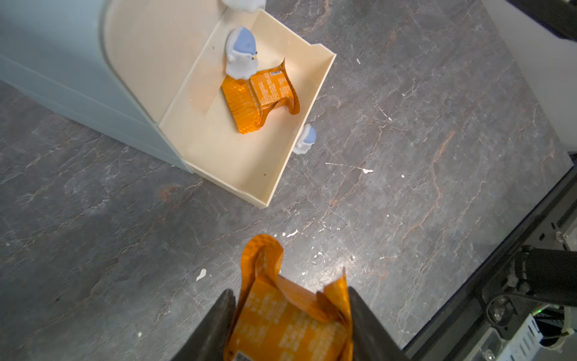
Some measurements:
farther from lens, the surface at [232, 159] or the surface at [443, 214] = surface at [443, 214]
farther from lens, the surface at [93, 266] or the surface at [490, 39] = surface at [490, 39]
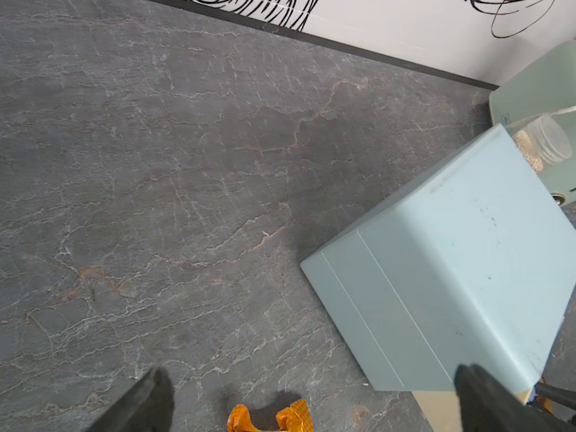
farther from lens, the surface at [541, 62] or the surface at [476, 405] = surface at [541, 62]
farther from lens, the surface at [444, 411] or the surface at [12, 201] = surface at [444, 411]
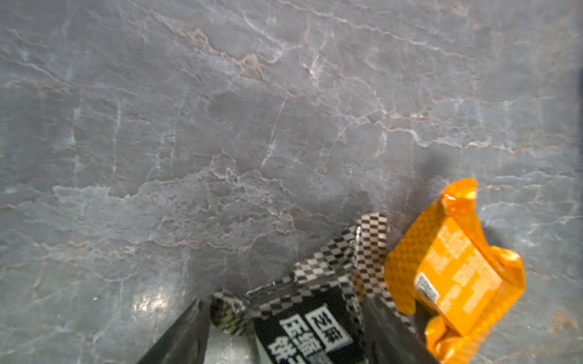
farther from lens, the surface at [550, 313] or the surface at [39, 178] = surface at [550, 313]
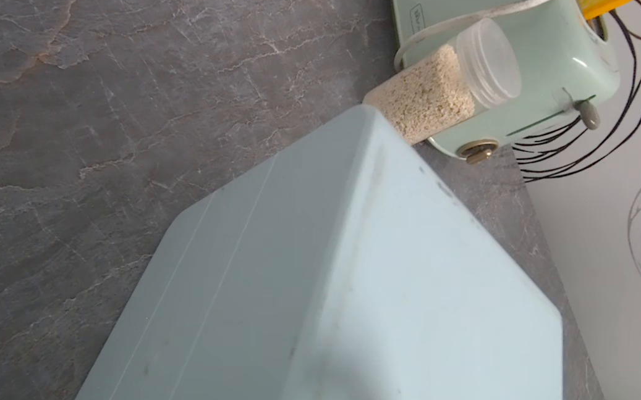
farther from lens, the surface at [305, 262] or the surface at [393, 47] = surface at [393, 47]
